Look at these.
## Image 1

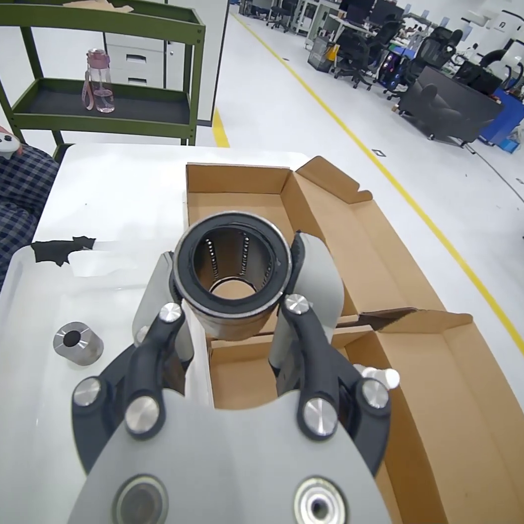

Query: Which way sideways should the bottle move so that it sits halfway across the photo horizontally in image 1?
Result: Right
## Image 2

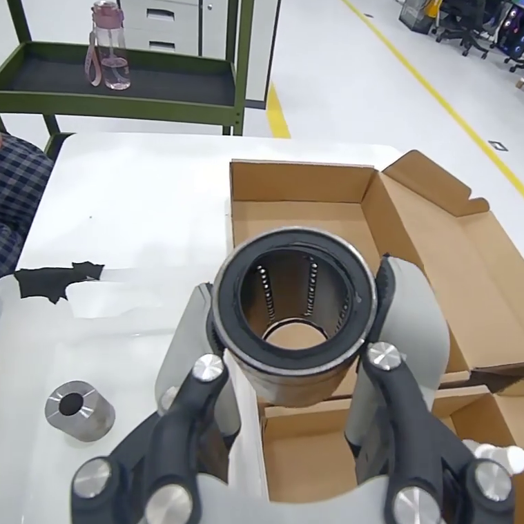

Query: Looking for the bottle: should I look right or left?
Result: Left
